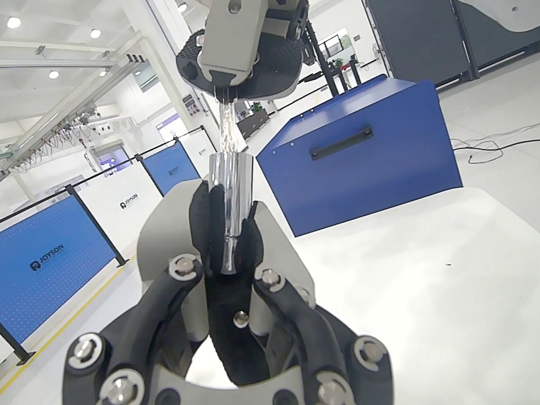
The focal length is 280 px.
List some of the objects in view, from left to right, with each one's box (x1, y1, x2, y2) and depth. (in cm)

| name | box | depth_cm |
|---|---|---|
| white barrier panel | [79, 162, 162, 252] | 393.2 |
| blue barrier panel | [143, 141, 200, 195] | 525.7 |
| white barrier panel | [180, 130, 216, 179] | 629.5 |
| blue metal box | [257, 75, 462, 235] | 59.9 |

